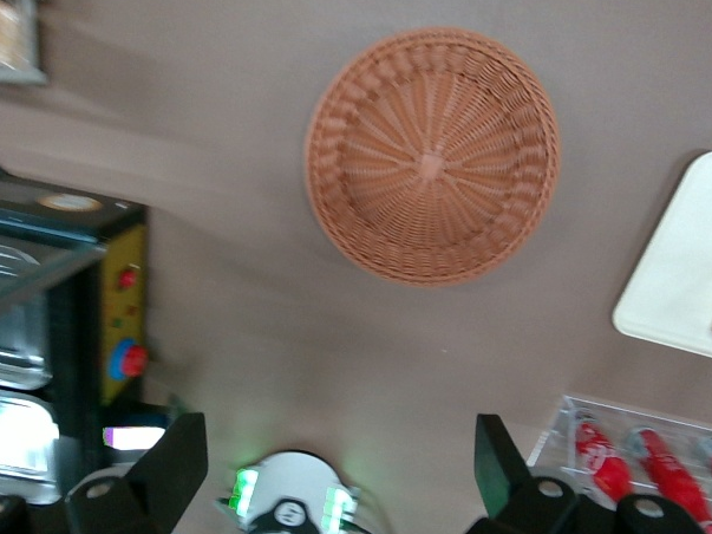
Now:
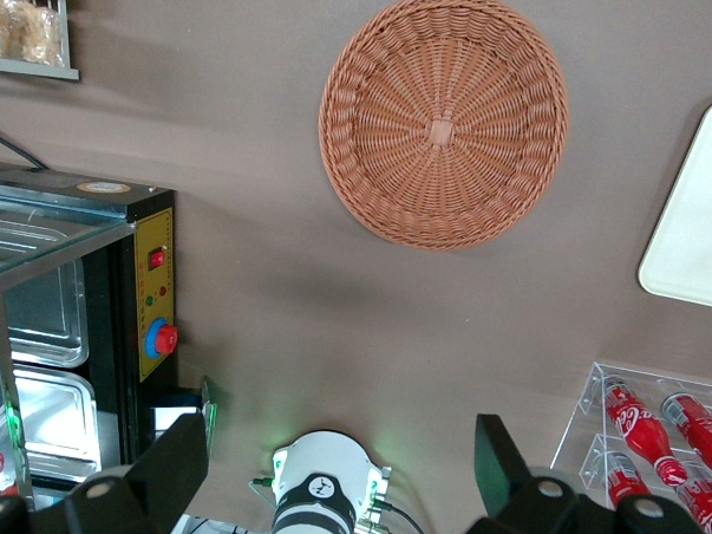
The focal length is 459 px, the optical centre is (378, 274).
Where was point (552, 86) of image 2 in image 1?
[545, 132]
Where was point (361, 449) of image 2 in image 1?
[331, 470]
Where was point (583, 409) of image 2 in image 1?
[553, 440]
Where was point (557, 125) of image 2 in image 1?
[548, 171]
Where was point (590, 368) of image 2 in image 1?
[560, 400]
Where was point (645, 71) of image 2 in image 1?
[635, 121]
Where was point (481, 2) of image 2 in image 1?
[480, 43]
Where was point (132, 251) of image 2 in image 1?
[100, 271]
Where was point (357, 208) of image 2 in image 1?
[339, 240]
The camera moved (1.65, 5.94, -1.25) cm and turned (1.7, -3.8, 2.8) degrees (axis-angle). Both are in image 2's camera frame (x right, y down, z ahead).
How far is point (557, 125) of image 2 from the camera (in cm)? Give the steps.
In image 1: (548, 171)
Lens distortion: small
With the camera's turn undone = (548, 171) rotated by (-1.7, 3.8, -2.8) degrees = (577, 174)
Disparity in y = 174 - 125 = 49 px
Pixels from centre = 174 - 274 = -100 px
Depth = (focal length · move down - pixels from centre · move ahead) / disparity = (459 · 5.94 - (-100) · (-1.25)) / 49 = (2726.46 - 125) / 49 = 2601.46 / 49 = 53.1 cm
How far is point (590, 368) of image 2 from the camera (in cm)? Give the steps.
In image 1: (560, 400)
Lens distortion: small
With the camera's turn undone = (560, 400) rotated by (-1.7, 3.8, -2.8) degrees = (605, 409)
Disparity in y = 409 - 368 = 41 px
Pixels from centre = 409 - 274 = 135 px
Depth = (focal length · move down - pixels from centre · move ahead) / disparity = (459 · 5.94 - 135 · (-1.25)) / 41 = (2726.46 - (-168.75)) / 41 = 2895.21 / 41 = 70.6 cm
